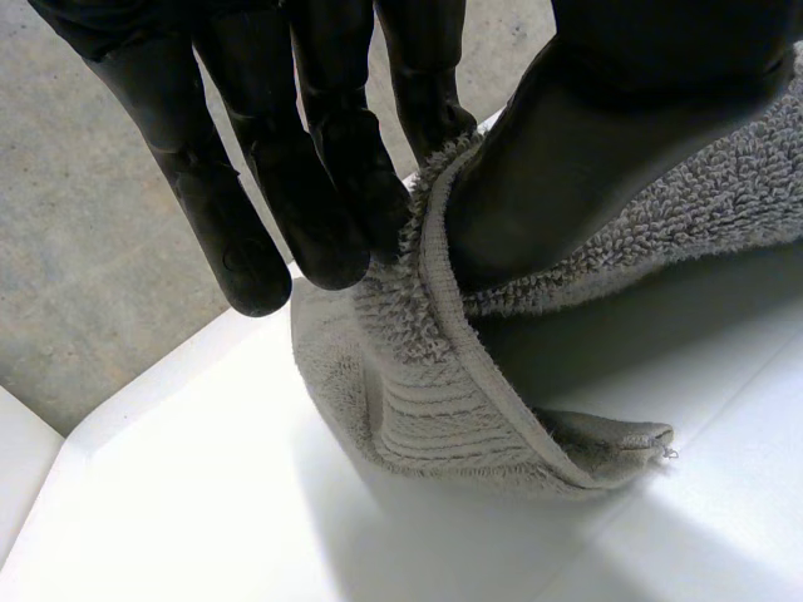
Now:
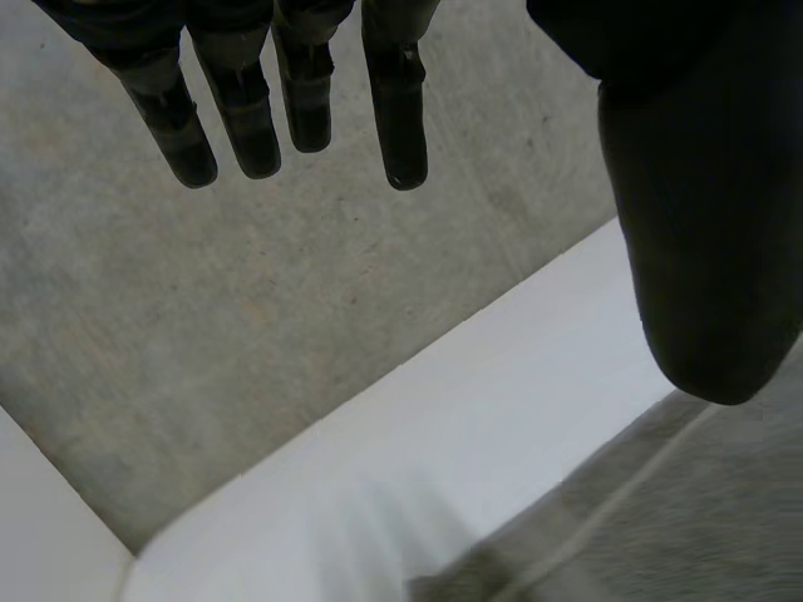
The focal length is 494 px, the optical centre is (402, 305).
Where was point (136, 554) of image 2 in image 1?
[65, 436]
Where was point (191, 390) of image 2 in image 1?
[100, 279]
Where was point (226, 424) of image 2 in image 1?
[141, 311]
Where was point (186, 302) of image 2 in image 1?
[81, 190]
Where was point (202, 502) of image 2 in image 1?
[127, 385]
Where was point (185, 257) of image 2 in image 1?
[73, 142]
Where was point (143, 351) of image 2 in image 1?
[43, 241]
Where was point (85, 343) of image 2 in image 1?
out of view
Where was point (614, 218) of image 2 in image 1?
hidden
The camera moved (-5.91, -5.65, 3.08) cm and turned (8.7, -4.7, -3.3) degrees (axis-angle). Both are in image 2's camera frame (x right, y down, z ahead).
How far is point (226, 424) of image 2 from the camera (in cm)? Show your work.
In image 1: (141, 311)
Lens distortion: small
With the camera's turn undone = (141, 311) rotated by (-8.7, 4.7, 3.3) degrees = (186, 371)
Parallax in y = 371 − 424 = -53 px
Pixels from centre = 371 − 305 = 66 px
Depth = (focal length × move down − pixels from centre × move ahead) ÷ parallax = (494 × (-5.65) − 66 × 3.08) ÷ (-53) = (-2791.1 − 203.28) ÷ (-53) = -2994.38 ÷ (-53) = 56.5 cm
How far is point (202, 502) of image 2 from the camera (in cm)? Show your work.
In image 1: (127, 385)
Lens distortion: small
With the camera's turn undone = (127, 385) rotated by (-8.7, 4.7, 3.3) degrees = (164, 444)
Parallax in y = 444 − 502 = -58 px
Pixels from centre = 444 − 305 = 139 px
Depth = (focal length × move down − pixels from centre × move ahead) ÷ parallax = (494 × (-5.65) − 139 × 3.08) ÷ (-58) = (-2791.1 − 428.12) ÷ (-58) = -3219.22 ÷ (-58) = 55.5 cm
